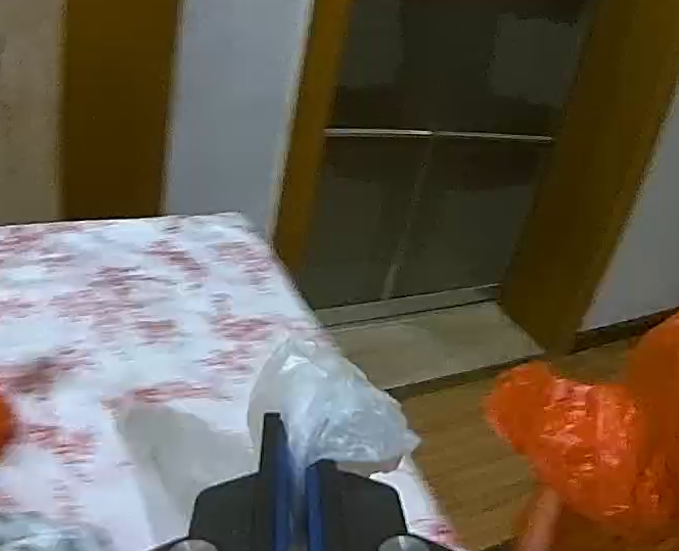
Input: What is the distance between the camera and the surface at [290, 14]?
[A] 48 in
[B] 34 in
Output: B
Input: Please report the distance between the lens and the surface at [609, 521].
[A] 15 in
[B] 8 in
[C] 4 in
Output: B
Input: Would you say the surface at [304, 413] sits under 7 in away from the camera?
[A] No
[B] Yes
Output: B
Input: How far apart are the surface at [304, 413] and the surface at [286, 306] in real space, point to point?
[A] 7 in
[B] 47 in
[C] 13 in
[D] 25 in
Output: C
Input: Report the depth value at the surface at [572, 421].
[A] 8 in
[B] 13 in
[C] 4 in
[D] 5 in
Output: A
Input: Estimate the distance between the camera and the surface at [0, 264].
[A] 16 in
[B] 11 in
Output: A
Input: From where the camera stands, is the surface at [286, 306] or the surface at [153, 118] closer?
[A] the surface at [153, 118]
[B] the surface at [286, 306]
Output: B
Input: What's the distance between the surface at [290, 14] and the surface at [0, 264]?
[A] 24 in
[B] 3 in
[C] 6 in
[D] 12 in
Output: A
